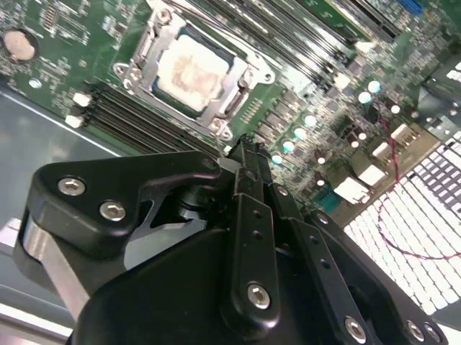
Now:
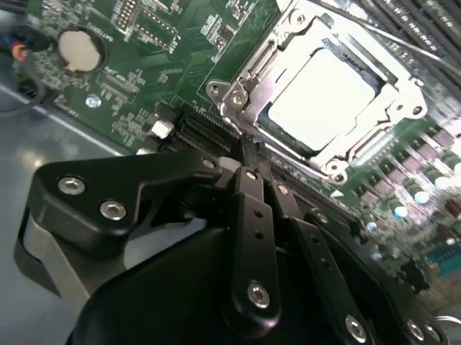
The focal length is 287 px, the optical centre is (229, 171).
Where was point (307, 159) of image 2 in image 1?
[195, 120]
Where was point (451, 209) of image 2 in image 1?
[316, 156]
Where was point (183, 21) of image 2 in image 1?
[89, 21]
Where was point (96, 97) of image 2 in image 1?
[37, 80]
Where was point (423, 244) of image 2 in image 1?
[309, 189]
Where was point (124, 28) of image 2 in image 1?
[49, 28]
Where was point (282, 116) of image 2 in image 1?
[168, 86]
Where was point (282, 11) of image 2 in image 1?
[153, 11]
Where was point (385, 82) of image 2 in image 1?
[234, 56]
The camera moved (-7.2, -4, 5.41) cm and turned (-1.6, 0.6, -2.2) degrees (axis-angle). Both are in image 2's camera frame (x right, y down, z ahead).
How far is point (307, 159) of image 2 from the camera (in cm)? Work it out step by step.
In image 1: (195, 120)
Lens distortion: small
Corrected for the turn = (195, 120) rotated by (1.6, -0.6, 2.2) degrees = (194, 110)
Disparity in x = 194 - 307 = -113 px
Pixels from centre = 194 - 229 = -35 px
Depth = (focal length × move right - pixels from centre × move ahead) / disparity = (287 × (-7.2) - (-35) × 5.41) / (-113) = (-2066.4 - (-189.35)) / (-113) = -1877.05 / (-113) = 16.6 cm
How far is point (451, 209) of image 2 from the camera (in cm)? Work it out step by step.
In image 1: (316, 156)
Lens distortion: too large to triangulate
Depth ≈ 17.9 cm
